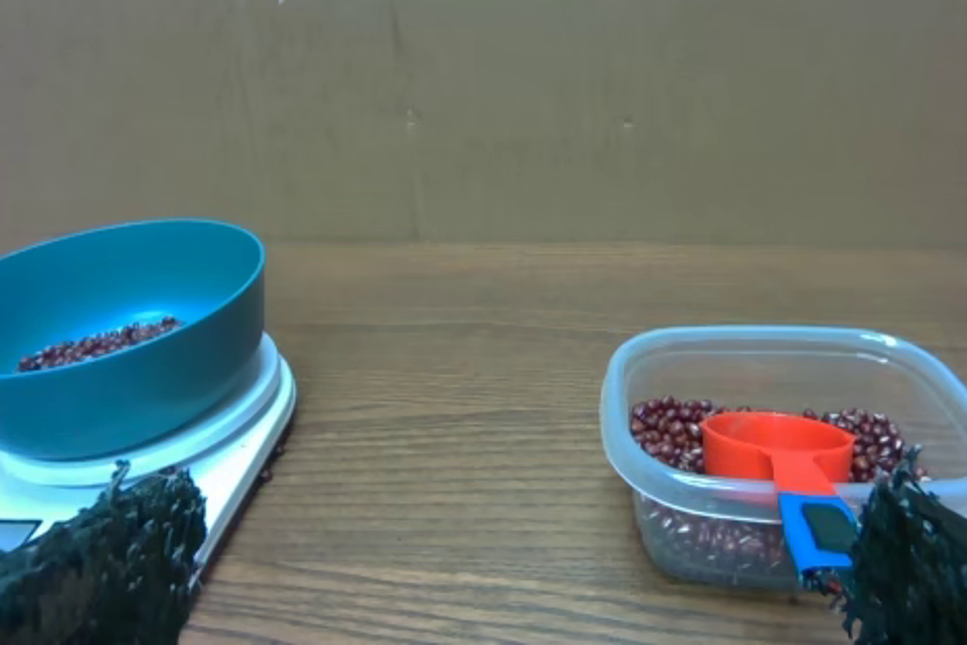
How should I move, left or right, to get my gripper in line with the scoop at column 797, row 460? right
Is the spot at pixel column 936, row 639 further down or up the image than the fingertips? down
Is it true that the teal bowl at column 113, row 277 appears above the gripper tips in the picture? yes
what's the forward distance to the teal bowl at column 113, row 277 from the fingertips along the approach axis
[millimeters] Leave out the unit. 301
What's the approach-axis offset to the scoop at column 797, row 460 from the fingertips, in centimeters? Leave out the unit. 13.3
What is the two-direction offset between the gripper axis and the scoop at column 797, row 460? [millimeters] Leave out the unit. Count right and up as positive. [100, -103]
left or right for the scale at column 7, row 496 left
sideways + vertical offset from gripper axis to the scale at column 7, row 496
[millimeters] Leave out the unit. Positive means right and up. [-257, -165]
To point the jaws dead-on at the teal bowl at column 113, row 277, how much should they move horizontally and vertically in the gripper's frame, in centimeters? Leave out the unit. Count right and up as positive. [-26.3, -10.7]
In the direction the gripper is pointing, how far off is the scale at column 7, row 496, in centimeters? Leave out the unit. 17.5
